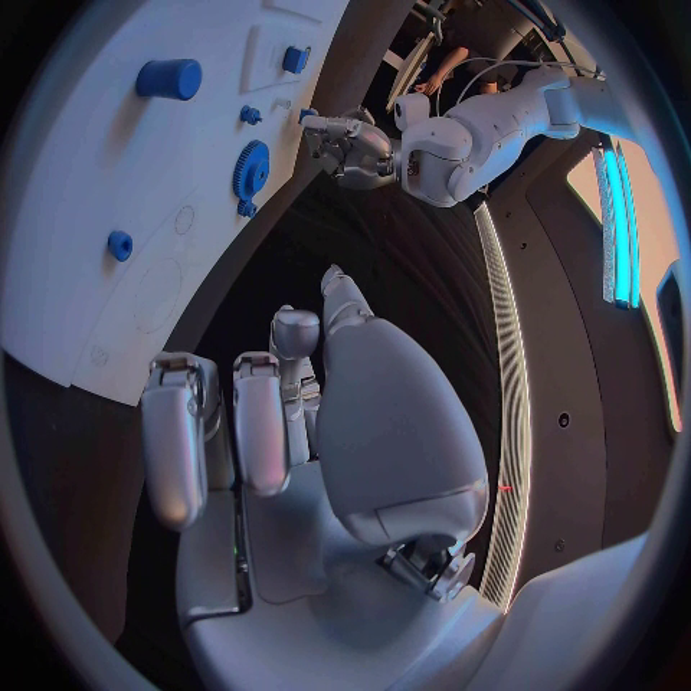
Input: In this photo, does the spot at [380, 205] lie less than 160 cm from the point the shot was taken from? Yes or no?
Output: Yes
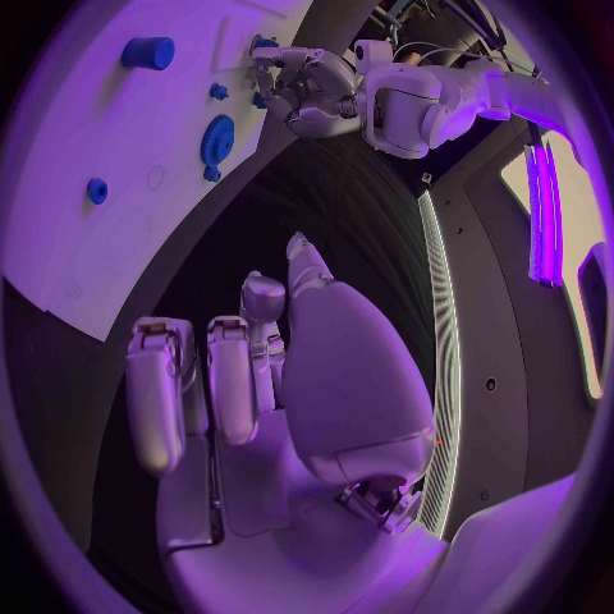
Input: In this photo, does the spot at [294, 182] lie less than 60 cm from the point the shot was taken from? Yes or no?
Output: No
